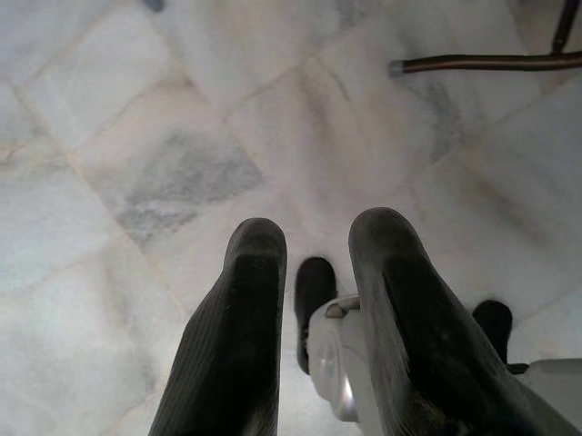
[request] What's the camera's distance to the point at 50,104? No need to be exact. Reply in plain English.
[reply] 25 in, roughly.
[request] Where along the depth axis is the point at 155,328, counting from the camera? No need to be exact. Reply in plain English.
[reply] 25 in from the camera.
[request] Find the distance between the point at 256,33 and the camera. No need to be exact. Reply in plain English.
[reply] 26 in from the camera.
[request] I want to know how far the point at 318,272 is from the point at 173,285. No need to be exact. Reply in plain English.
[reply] Just about 10 in.
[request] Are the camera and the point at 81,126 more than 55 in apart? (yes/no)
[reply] No
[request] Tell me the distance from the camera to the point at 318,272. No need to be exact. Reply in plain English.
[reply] It's about 25 in away.
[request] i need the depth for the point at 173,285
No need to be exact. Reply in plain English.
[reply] The point at 173,285 sits about 25 in away.
